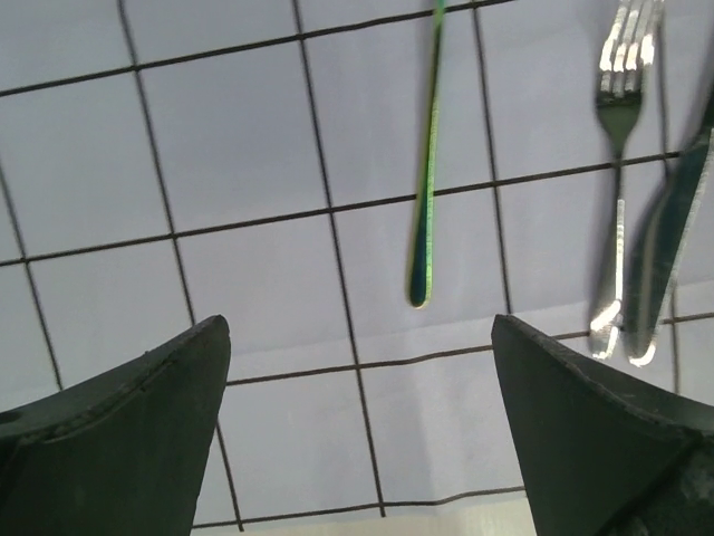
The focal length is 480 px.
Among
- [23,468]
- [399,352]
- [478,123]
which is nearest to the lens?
[23,468]

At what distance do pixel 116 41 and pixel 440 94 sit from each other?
15.7 cm

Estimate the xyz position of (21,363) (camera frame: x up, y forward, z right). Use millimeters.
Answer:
(-52, 265, -184)

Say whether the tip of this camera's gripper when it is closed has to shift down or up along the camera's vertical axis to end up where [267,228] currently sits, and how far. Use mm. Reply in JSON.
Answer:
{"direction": "up", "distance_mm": 38}

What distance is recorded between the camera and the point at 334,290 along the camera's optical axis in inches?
9.72

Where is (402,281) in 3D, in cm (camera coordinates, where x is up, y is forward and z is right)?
(-0.7, 24.4, 2.3)

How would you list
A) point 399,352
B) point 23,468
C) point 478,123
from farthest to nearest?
point 399,352
point 478,123
point 23,468

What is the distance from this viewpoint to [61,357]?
26.3 centimetres

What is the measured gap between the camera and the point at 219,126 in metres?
0.24

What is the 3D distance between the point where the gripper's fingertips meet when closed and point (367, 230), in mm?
98

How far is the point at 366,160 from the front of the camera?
0.23m

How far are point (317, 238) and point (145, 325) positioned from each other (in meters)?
0.10

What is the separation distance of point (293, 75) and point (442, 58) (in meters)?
0.07

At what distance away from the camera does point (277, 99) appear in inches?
9.13

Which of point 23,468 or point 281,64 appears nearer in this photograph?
point 23,468

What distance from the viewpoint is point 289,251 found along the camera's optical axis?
9.63 inches

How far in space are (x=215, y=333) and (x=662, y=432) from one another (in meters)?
0.11

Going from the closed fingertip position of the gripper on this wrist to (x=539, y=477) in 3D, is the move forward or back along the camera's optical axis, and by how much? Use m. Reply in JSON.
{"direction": "back", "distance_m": 0.041}

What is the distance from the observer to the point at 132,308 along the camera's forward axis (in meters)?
0.26

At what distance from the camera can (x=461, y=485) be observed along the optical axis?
0.26 m

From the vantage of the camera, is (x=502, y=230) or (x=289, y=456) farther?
(x=289, y=456)

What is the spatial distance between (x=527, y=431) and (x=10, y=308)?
270mm

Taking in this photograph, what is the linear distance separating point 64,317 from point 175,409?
0.19 m

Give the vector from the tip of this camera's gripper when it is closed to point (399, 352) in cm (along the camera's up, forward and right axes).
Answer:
(-2.6, 10.1, 2.1)

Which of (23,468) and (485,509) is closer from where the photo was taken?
(23,468)

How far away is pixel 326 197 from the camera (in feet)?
0.78

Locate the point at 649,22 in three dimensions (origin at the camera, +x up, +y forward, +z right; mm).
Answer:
(112, 216, 134)
